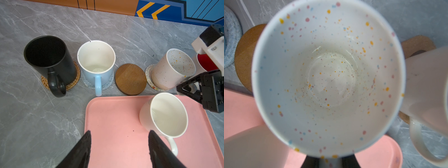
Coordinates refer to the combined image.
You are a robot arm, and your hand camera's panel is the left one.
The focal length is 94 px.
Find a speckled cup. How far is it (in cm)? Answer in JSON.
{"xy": [172, 69], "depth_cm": 23.7}
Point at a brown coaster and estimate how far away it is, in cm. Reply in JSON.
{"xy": [130, 79], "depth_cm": 31.3}
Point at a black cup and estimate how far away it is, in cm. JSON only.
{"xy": [47, 58], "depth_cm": 25.1}
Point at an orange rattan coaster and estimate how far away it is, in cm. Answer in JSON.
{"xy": [72, 84], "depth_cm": 28.1}
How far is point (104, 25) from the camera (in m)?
0.41
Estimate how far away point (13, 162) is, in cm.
20.1
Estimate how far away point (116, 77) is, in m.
0.31
